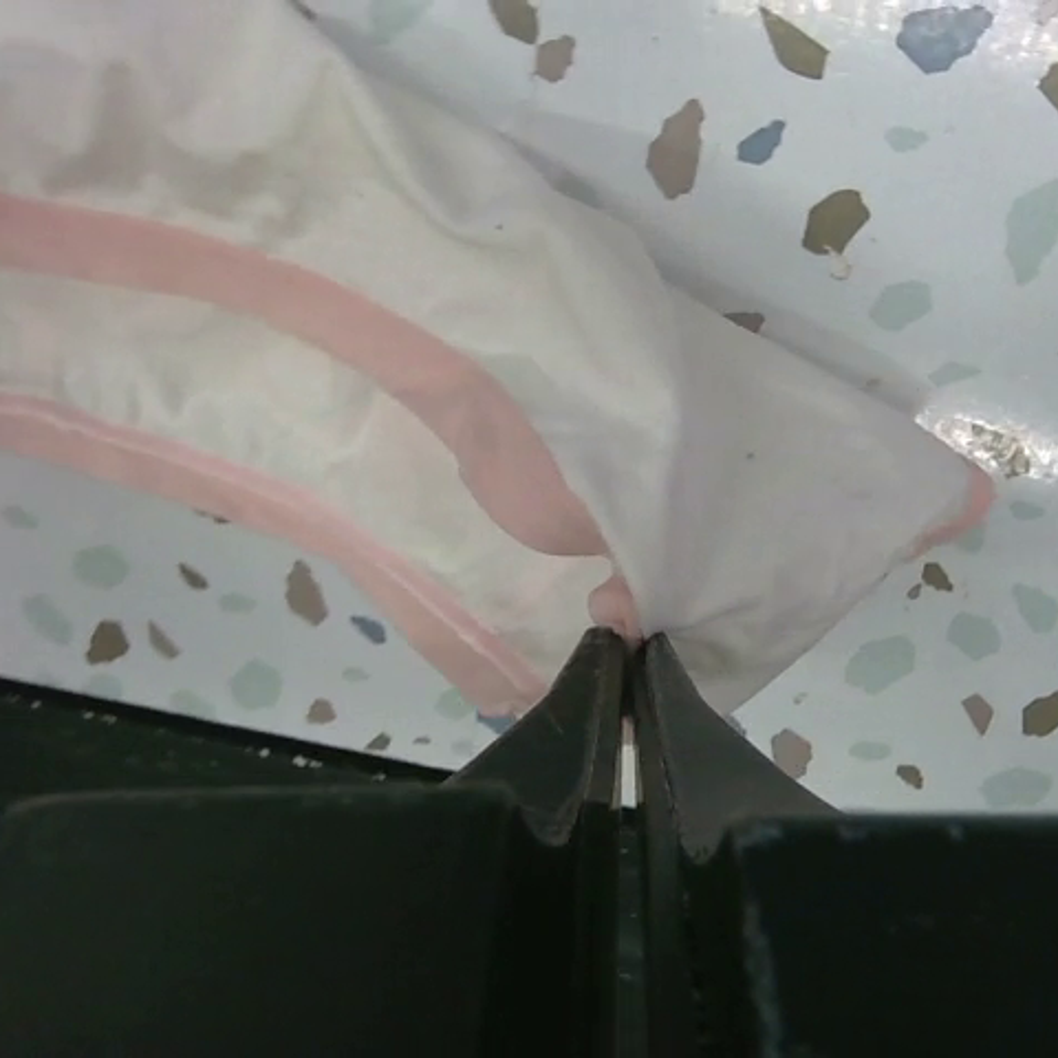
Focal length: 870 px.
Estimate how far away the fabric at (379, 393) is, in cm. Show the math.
Actual size ≈ 11.7 cm
Edge pixels: (304, 545), (504, 144)
Size in the image = √((504 − 304)² + (545 − 144)²) = 448 px
Distance from the camera = focal length × actual size / size in the image = 870 × 11.7 / 448 = 22.7 cm
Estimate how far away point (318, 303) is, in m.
0.209
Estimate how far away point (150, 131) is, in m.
0.198
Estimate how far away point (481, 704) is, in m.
0.249
